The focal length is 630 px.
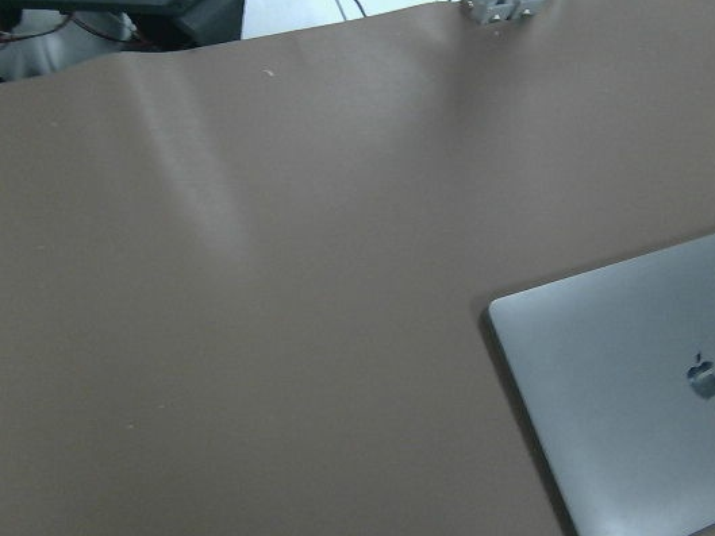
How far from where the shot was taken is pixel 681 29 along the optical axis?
0.632 m

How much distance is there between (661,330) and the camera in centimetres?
51.3

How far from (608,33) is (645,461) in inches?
15.72

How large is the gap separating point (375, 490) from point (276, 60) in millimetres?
354

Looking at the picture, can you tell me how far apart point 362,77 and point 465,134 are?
10.1 centimetres

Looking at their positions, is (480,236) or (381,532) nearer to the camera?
(381,532)

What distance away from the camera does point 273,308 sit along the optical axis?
0.467 meters

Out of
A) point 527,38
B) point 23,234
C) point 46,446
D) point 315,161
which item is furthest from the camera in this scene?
point 527,38

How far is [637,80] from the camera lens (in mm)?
601

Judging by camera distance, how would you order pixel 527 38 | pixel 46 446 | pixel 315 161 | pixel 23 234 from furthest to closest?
pixel 527 38 → pixel 315 161 → pixel 23 234 → pixel 46 446

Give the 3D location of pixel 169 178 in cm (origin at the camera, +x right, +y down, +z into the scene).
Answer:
(-14.3, -6.8, 48.2)

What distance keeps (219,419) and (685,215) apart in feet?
1.438

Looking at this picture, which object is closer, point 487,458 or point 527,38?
point 487,458

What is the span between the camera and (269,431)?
0.439 meters

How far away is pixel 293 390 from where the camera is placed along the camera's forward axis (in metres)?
0.451

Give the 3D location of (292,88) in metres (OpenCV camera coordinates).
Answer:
(-0.054, -0.149, 0.526)

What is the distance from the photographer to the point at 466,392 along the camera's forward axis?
0.475 meters

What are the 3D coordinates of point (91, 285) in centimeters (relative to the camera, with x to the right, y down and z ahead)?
(-18.9, 1.3, 44.7)

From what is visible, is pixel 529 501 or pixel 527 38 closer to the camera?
pixel 529 501

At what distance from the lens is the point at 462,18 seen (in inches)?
22.80

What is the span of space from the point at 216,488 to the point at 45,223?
0.225 metres

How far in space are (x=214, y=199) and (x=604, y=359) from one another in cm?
33.1

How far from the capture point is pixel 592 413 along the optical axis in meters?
0.480
